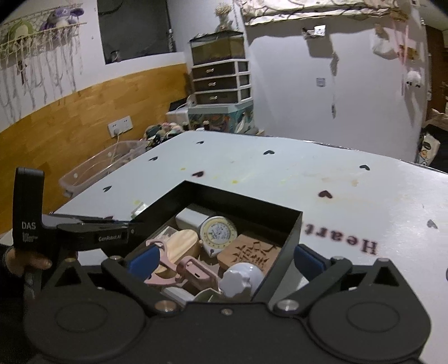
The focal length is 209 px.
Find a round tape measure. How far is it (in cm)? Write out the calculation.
Location: (218, 232)
Edge pixels: (202, 245), (230, 220)
Apparent span = √((230 − 202)² + (245 − 220)²) = 38 px
Actual span ≈ 5.2 cm
Distance = focal length × actual span / apparent span = 209 × 5.2 / 38 = 28.6 cm
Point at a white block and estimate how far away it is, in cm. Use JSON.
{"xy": [191, 219], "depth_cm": 31.1}
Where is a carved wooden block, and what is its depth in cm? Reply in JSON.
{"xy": [248, 252], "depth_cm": 25.6}
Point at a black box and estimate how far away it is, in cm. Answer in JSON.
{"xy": [246, 202], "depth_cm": 27.9}
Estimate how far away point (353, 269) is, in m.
0.08
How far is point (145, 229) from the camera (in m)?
0.28
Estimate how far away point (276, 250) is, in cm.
25.1
